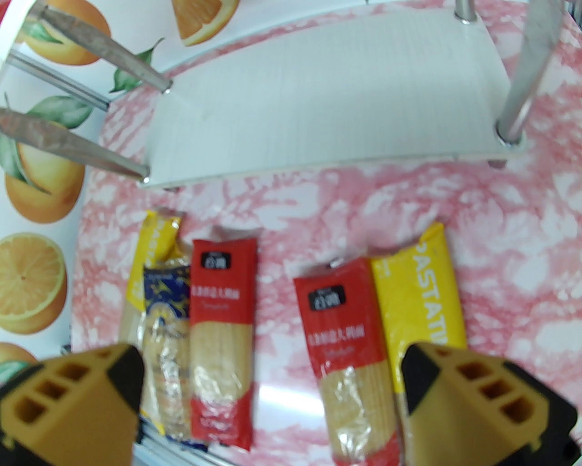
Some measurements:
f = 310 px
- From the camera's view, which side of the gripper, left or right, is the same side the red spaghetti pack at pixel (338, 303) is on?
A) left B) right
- B) right
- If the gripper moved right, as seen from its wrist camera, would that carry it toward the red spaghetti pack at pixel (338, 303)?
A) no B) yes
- B) yes
